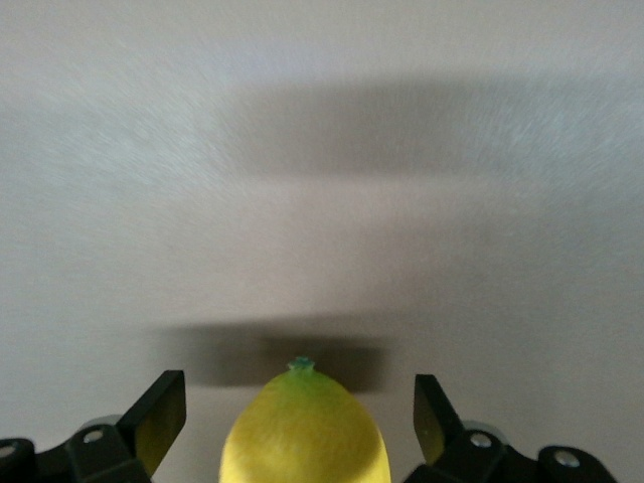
Operator: Given point x=191, y=38 and point x=401, y=299, return the one farther from the camera.
a) point x=401, y=299
b) point x=191, y=38
Robot: a
Operator: Given point x=462, y=40 and point x=9, y=300, return the one farther from the camera.
a) point x=462, y=40
b) point x=9, y=300
Robot: b
Operator: what is distance of point x=610, y=222 to the camera
a) 25.4 cm
b) 8.3 cm
c) 14.5 cm
Robot: c
